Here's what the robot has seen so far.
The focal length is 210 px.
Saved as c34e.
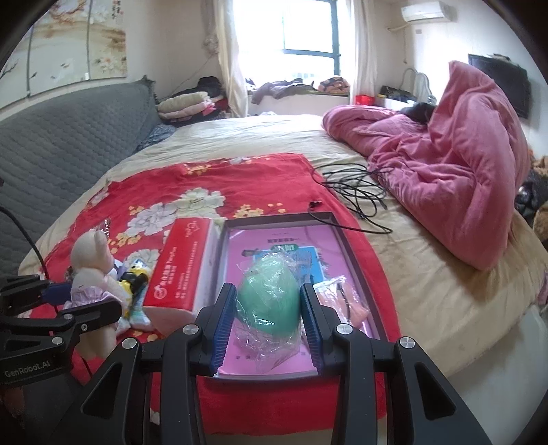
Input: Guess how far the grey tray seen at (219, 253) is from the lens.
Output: Its depth is about 36.5 cm.
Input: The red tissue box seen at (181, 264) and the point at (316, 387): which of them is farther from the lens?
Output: The red tissue box seen at (181, 264) lies farther out.
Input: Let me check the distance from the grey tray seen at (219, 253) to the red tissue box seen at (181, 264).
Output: It comes to 10.3 cm.
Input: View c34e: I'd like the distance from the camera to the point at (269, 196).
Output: Around 54.8 cm.
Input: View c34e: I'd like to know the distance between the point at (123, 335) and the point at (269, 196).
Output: About 45.8 cm, straight-line.
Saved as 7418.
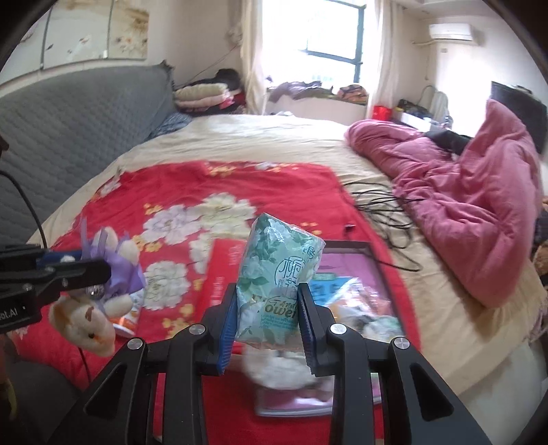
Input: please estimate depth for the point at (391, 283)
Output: About 34.4 cm.
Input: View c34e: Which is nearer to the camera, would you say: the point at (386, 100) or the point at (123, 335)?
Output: the point at (123, 335)
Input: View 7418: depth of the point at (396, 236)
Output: 47.6 cm from the camera.
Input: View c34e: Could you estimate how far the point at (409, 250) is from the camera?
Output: It's about 37.0 cm away.
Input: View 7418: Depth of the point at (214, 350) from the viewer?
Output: Depth: 7.0 cm.
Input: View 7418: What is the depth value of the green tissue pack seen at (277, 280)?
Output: That's 10.8 cm.
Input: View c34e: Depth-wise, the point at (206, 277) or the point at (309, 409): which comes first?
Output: The point at (309, 409), by the look of it.
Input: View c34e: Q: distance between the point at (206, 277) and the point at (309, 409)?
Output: Best guess: 22.5 cm.
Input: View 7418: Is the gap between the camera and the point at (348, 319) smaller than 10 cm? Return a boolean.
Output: False
